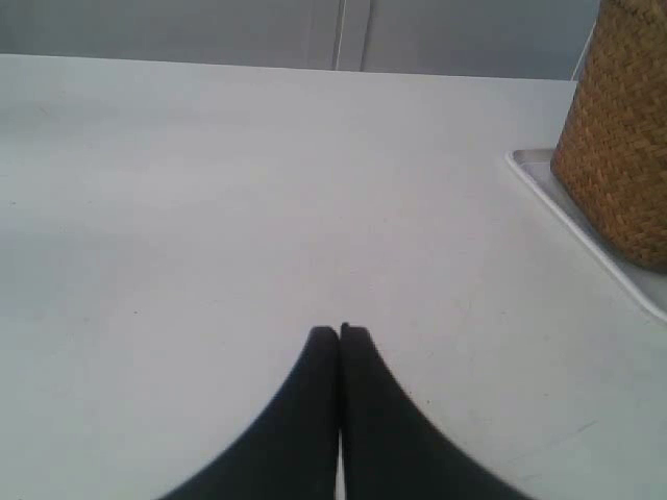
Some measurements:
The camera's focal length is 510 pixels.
At which pixel can you see the basket, and how far away, in cm?
(624, 136), 39.3 centimetres

